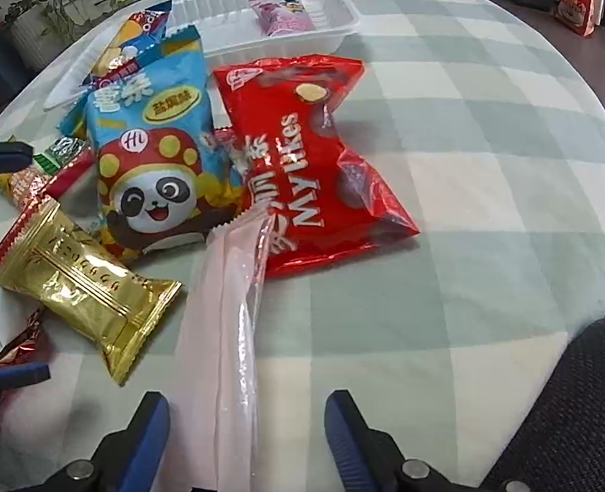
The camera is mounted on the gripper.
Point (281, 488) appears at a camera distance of 103 millimetres.
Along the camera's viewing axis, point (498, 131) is 163 millimetres out.
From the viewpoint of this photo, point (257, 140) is 138 millimetres away.
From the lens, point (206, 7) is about 315 millimetres away.
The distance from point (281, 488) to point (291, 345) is 51 millimetres.
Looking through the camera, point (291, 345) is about 129 millimetres away.
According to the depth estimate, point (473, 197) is 146 millimetres from the camera.
